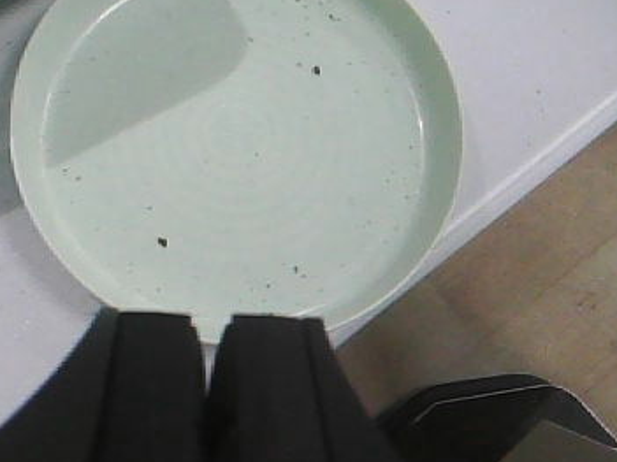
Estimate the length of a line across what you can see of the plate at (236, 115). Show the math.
Actual size ≈ 18.3 cm
Edge pixels: (13, 155), (457, 109)
Size in pixels = sqrt((457 - 13)^2 + (155 - 109)^2) = 446 px
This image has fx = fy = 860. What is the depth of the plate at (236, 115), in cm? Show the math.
Distance = focal length * actual size / size in pixels = 860 * 18.3 / 446 = 35.3 cm
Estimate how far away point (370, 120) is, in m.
0.369
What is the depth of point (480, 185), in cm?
36.8
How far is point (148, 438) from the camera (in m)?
0.087
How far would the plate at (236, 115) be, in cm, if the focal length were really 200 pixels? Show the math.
Distance = focal length * actual size / size in pixels = 200 * 18.3 / 446 = 8.2 cm
